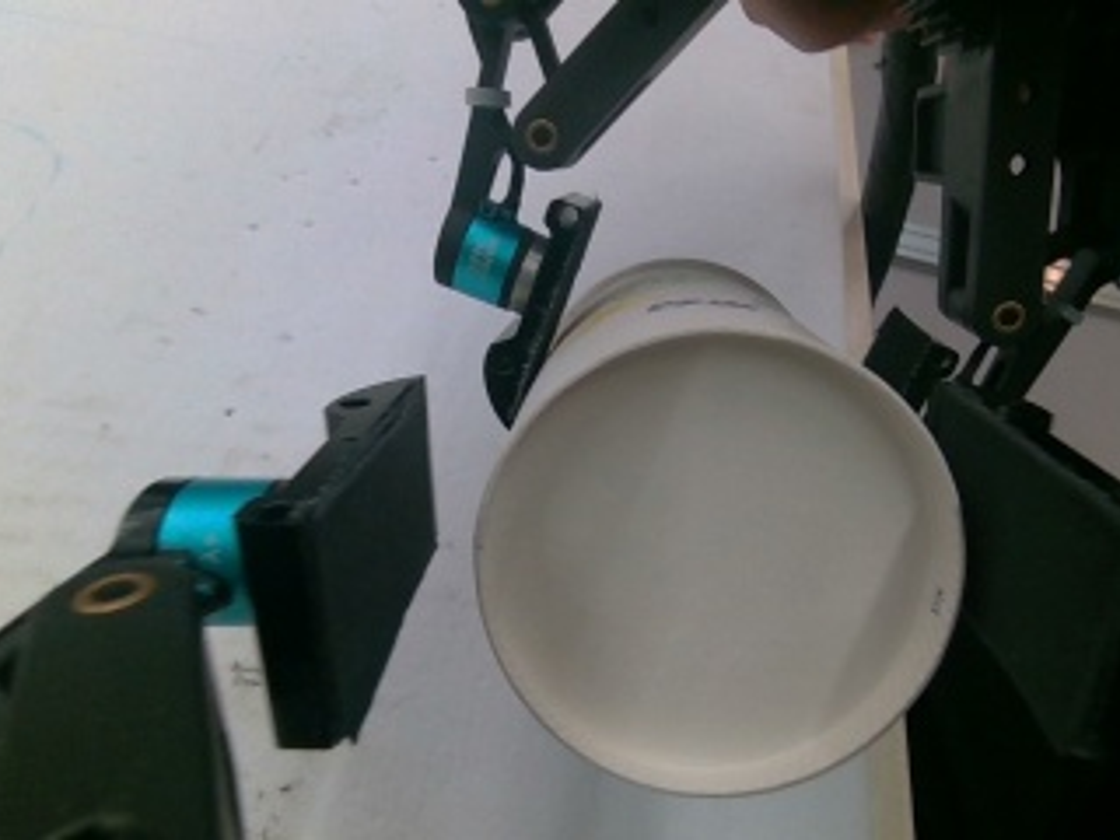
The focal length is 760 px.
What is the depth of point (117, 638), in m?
0.06
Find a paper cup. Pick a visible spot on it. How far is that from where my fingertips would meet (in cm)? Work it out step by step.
Where the fingertips would meet: pixel (674, 469), depth ≈ 11.4 cm
Paper cup: pixel (719, 544), depth ≈ 8.0 cm
Forward = object depth − fingertip depth = 8.0 − 11.4 = -3.4 cm
Right of the fingertips ≈ 0.2 cm
Down from the fingertips ≈ 0.6 cm
Total distance = √(forward² + right² + down²) = √((-3.4)² + 0.2² + 0.6²) = 3.5 cm
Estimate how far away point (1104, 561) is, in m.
0.07
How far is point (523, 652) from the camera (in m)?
0.08
